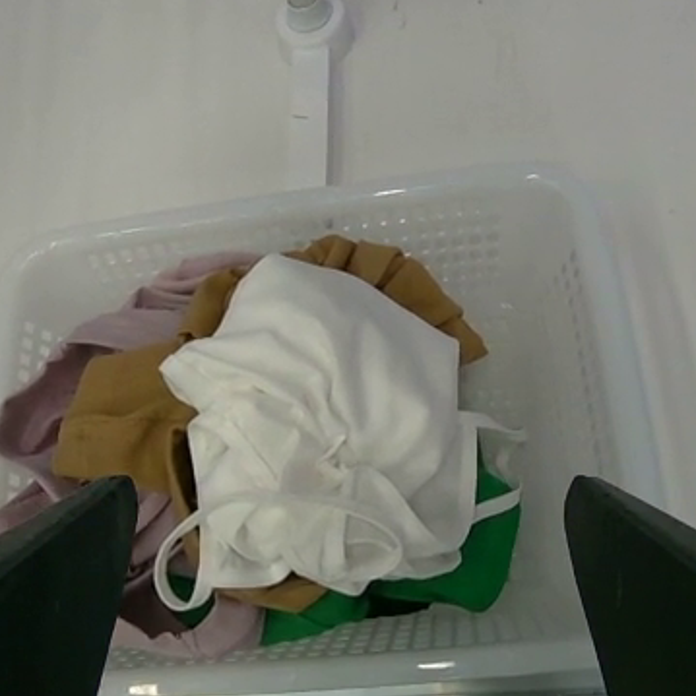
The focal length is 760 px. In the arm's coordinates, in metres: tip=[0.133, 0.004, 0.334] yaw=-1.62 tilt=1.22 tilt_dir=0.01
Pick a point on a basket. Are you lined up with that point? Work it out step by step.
Basket: at (580, 289)
Going straight down, the gripper lands at: (437, 602)
Offset right in the picture ≈ 0.085 m
Offset up in the picture ≈ 0.158 m
Picture right, in the arm's axes = (cos(yaw), sin(yaw)) = (cos(-1.62), sin(-1.62)) = (-0.049, -0.999)
Picture up, in the arm's axes = (-sin(yaw), cos(yaw)) = (0.999, -0.049)
Move = offset right * picture right + offset up * picture up = 0.085 * (-0.049, -0.999) + 0.158 * (0.999, -0.049) = (0.154, -0.093) m
Goal = tip + move = (0.133, 0.004) + (0.154, -0.093) = (0.287, -0.089) m
Length of the move = sqrt(0.154^2 + (-0.093)^2) = 0.180 m
Lined up (within 0.02 m)? 0.180 >= 0.02, so no
